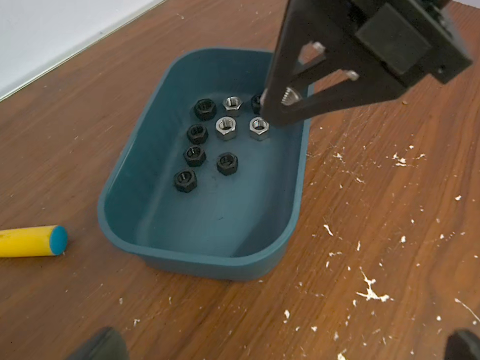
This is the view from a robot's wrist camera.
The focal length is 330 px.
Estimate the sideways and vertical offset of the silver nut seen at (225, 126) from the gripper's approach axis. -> left: 6.6 centimeters and down: 7.3 centimeters
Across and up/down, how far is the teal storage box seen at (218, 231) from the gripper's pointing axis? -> left: 6.0 centimeters and down: 12.5 centimeters
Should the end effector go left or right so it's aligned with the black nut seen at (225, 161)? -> left
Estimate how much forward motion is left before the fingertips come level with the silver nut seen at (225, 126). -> 30.6 centimeters
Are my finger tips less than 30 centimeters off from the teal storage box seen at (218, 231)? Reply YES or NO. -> YES
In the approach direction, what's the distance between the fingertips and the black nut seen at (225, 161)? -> 26.0 centimeters
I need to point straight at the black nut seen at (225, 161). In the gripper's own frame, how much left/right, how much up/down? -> left: 6.1 centimeters and down: 9.2 centimeters
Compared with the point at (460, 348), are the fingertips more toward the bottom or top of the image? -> top
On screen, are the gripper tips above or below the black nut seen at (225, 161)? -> below
